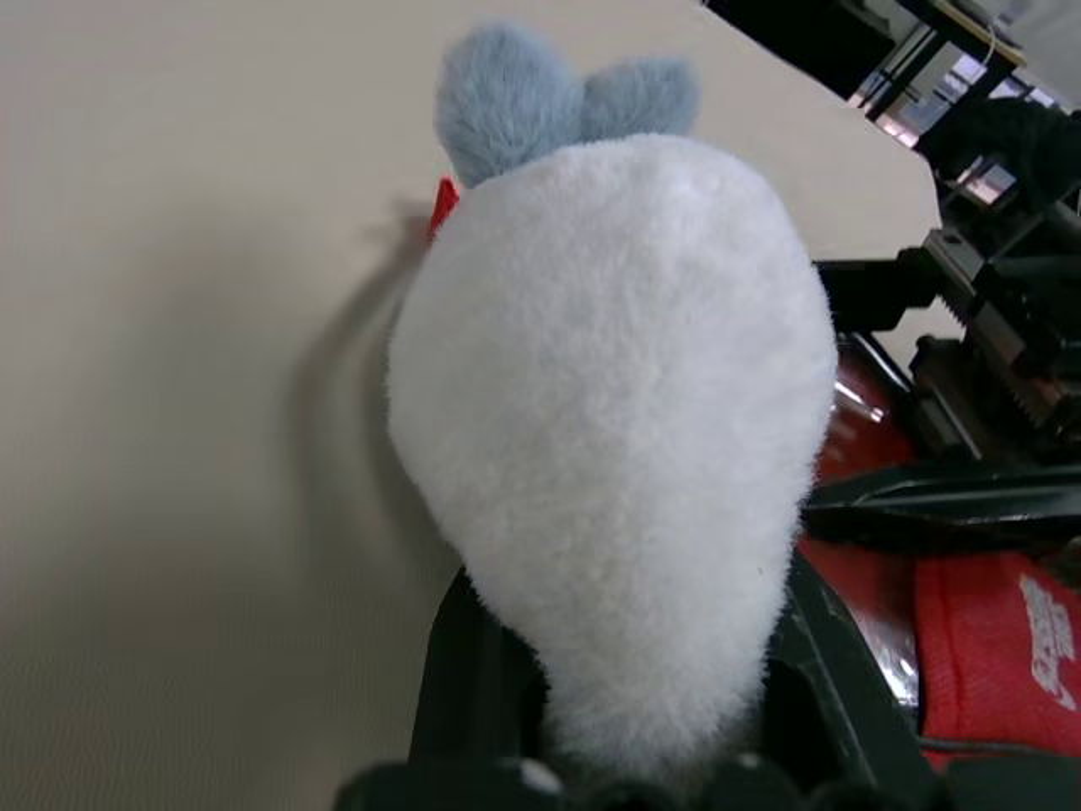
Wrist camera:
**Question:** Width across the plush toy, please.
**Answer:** 45 millimetres

